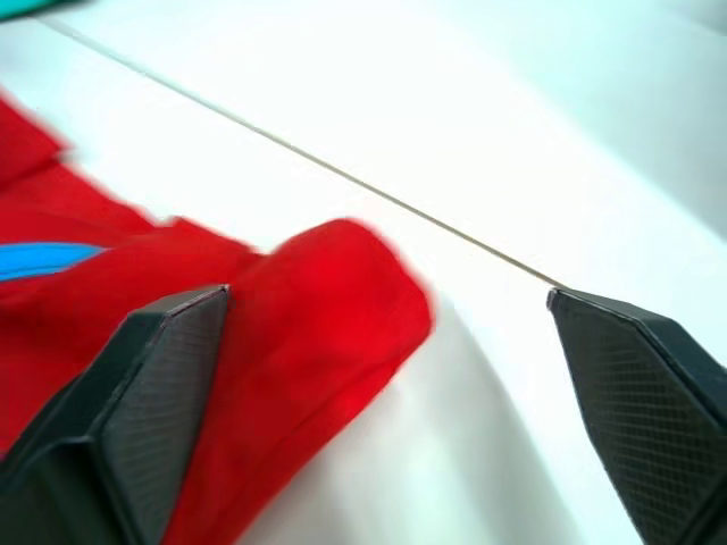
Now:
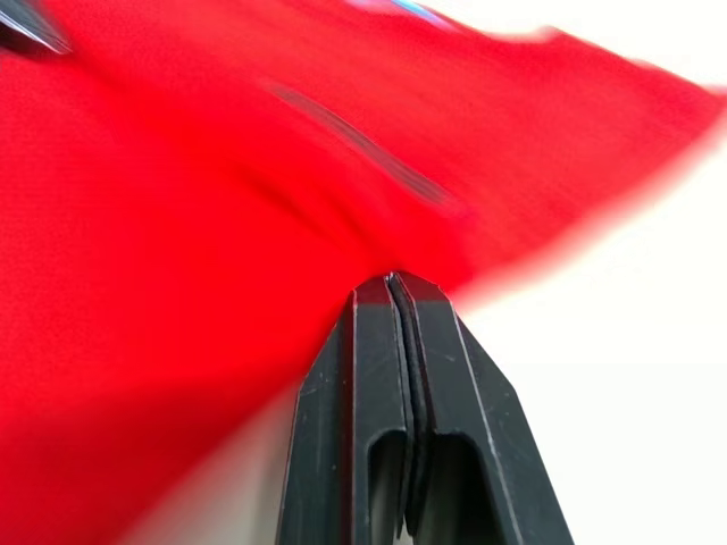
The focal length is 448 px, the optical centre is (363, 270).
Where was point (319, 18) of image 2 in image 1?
out of view
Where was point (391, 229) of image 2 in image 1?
out of view
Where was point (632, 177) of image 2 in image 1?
out of view
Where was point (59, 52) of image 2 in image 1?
out of view
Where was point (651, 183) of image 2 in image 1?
out of view
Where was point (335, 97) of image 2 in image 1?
out of view
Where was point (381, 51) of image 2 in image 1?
out of view
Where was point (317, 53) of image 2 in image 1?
out of view
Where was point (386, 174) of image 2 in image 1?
out of view
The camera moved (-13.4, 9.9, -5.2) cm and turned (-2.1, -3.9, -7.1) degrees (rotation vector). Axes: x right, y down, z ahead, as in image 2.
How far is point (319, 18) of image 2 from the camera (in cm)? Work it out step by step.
Same point in image 1: out of view, so can't triangulate
Depth by eye ≈ 15.9 cm
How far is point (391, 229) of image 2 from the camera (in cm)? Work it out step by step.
Same point in image 1: out of view, so can't triangulate
Depth by eye ≈ 10.2 cm
